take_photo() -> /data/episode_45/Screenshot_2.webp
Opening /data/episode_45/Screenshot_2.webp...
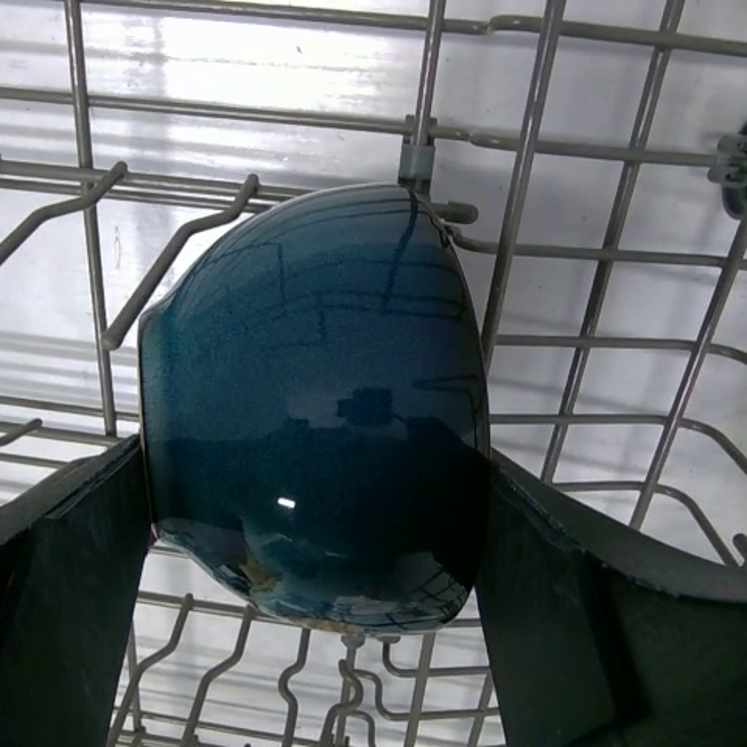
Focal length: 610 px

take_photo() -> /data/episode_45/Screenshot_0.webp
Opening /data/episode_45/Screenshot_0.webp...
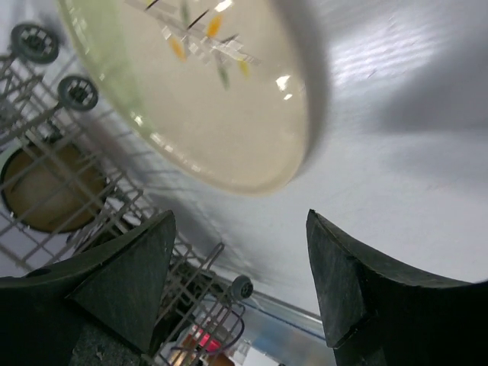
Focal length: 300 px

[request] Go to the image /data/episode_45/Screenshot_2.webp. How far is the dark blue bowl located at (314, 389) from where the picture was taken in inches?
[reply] 4.7
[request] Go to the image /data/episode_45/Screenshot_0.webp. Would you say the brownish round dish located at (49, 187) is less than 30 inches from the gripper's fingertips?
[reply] Yes
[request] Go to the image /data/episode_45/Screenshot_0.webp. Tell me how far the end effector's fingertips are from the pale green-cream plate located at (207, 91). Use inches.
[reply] 3.9
